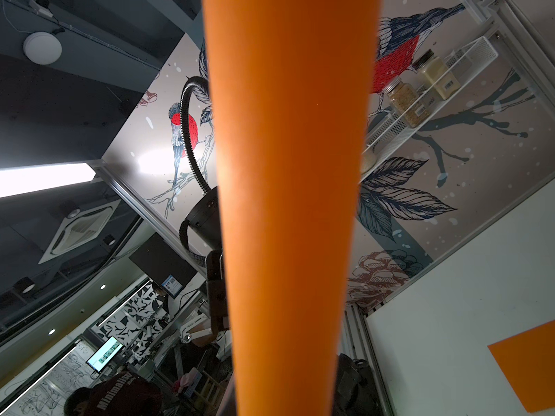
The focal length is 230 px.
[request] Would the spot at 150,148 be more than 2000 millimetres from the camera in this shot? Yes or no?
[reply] No.
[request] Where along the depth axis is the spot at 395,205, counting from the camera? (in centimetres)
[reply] 70.7 centimetres.
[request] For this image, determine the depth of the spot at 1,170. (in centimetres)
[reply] 49.5 centimetres.
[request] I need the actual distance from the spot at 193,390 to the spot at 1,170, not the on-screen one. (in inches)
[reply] 28.0 inches.
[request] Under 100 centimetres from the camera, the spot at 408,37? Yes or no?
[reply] Yes.
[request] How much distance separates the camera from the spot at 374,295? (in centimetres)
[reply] 78.6 centimetres.
